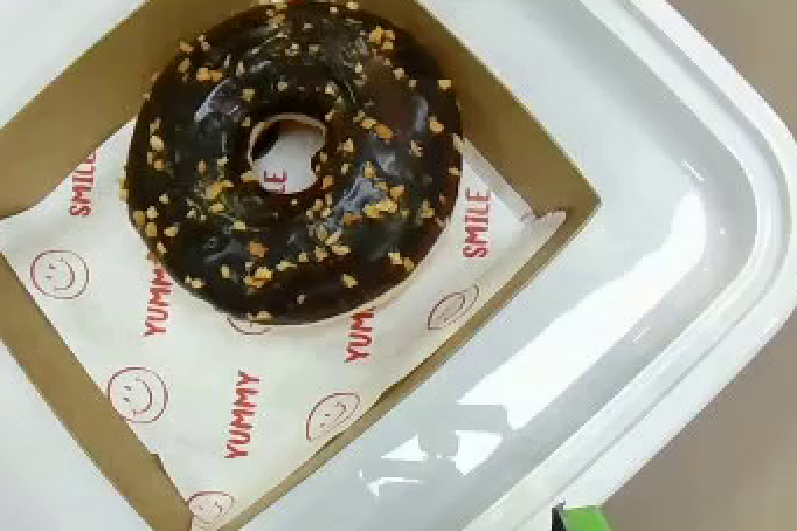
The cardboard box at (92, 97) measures 15 centimetres across.
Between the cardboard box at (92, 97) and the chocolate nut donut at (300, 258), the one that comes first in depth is the chocolate nut donut.
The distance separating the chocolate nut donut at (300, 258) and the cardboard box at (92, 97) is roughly 9 centimetres.
